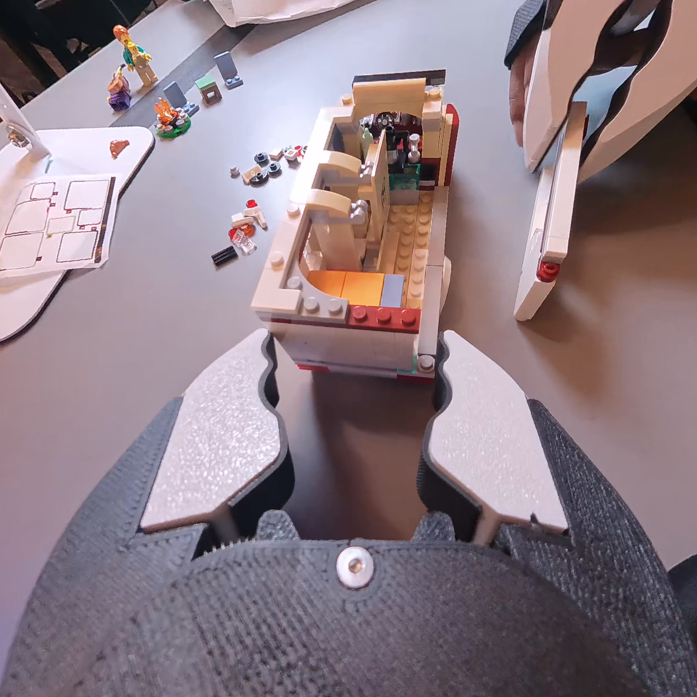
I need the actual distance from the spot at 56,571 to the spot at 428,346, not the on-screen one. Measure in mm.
124mm
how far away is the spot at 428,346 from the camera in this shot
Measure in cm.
13.6cm
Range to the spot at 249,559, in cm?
5.0cm
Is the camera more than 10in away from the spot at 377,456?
No
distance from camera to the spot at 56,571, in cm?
5.3cm
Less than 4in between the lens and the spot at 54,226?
No
